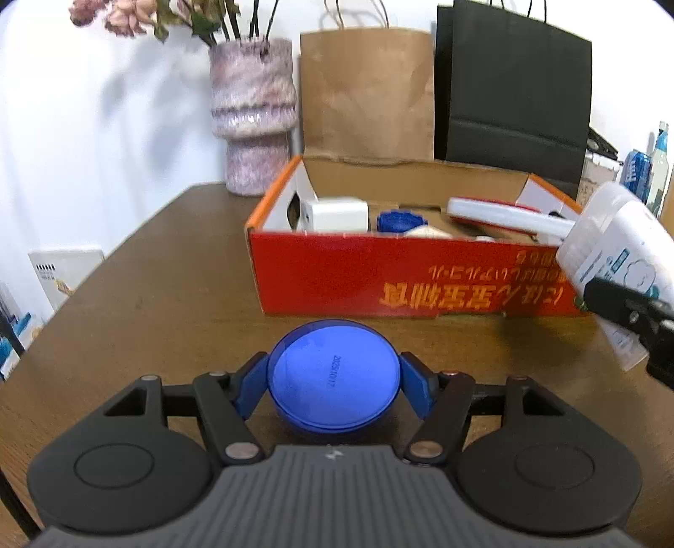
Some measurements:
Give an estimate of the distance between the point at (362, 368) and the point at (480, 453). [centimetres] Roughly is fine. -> 9 centimetres
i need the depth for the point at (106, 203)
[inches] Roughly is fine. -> 23 inches
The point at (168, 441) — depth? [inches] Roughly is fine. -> 2 inches
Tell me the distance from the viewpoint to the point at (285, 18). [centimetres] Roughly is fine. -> 38 centimetres
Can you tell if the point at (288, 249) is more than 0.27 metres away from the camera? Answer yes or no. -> No
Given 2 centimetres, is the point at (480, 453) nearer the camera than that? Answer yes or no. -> No
